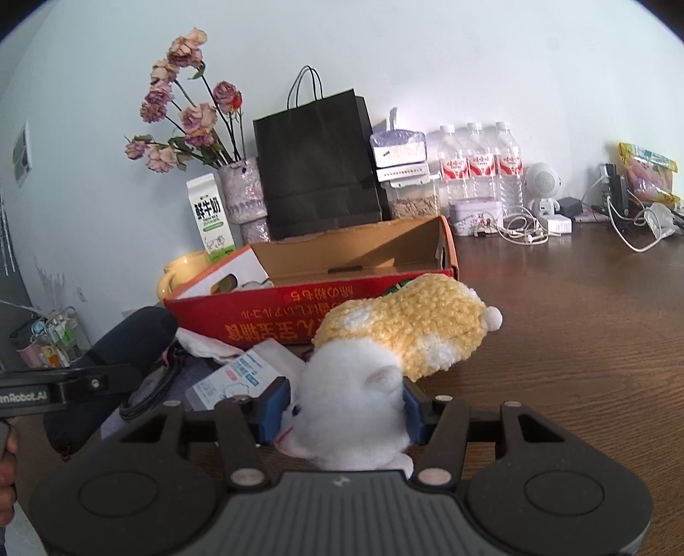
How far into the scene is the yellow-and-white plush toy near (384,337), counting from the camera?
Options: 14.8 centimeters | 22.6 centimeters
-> 14.8 centimeters
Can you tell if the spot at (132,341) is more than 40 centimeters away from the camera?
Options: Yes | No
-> No
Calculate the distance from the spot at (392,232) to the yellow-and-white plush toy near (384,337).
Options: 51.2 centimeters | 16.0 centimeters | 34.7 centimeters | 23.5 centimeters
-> 34.7 centimeters
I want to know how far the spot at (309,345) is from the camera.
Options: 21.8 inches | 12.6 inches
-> 12.6 inches
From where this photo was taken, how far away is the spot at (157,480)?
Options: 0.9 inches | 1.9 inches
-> 1.9 inches
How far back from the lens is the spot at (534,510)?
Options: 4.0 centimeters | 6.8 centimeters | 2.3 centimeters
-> 4.0 centimeters
